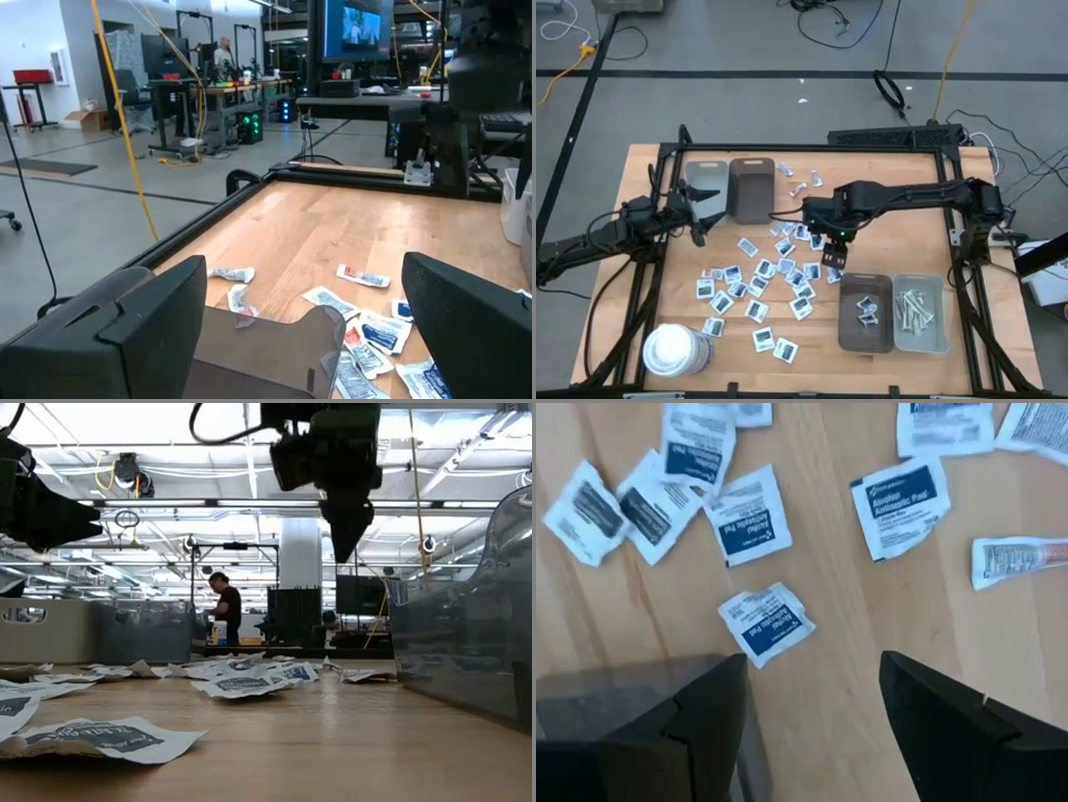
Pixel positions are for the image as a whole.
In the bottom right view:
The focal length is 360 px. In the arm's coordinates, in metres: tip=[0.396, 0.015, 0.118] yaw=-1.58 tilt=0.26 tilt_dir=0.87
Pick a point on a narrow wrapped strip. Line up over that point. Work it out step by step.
Narrow wrapped strip: pixel (1037, 557)
Spot straight below the gripper: (832, 599)
Gap right in the image ~ 0.112 m
Gap up in the image ~ 0.028 m
Image right, in the arm's axes = (cos(yaw), sin(yaw)) = (cos(-1.58), sin(-1.58)) = (-0.009, -1.000)
Image up, in the arm's axes = (-sin(yaw), cos(yaw)) = (1.000, -0.009)
Move = gap right * image right + gap up * image up = 0.112 * (-0.009, -1.000) + 0.028 * (1.000, -0.009) = (0.027, -0.112) m
Target = tip + move = (0.396, 0.015) + (0.027, -0.112) = (0.423, -0.097) m
Length of the move = sqrt(0.027**2 + (-0.112)**2) = 0.115 m
Lined up already (within 0.02 m)? 0.115 >= 0.02, so no
